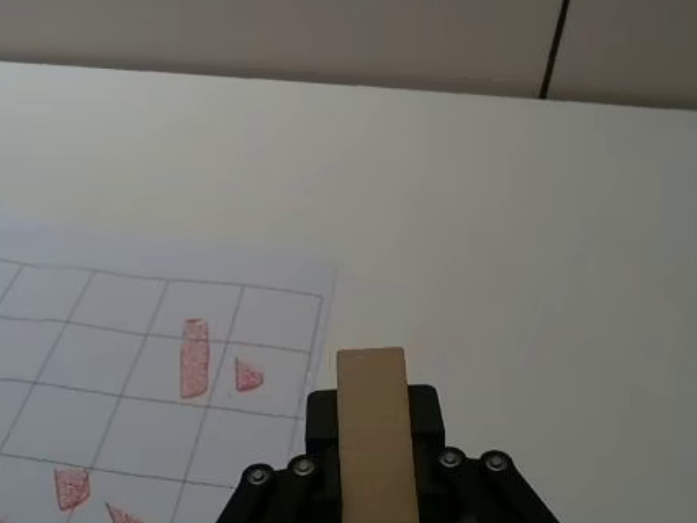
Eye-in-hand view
<question>From this vantage point, how far off is the spot at column 393, row 442?</question>
<answer>roughly 164 millimetres</answer>
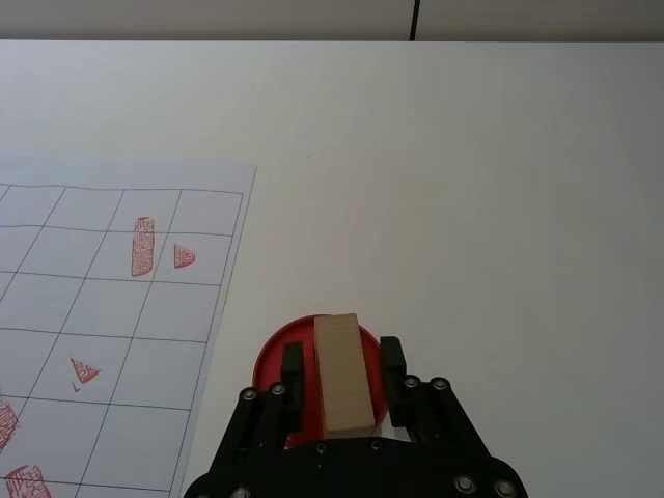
<question>From this vantage point, how far off is the spot at column 425, row 463?</question>
<answer>roughly 108 millimetres</answer>
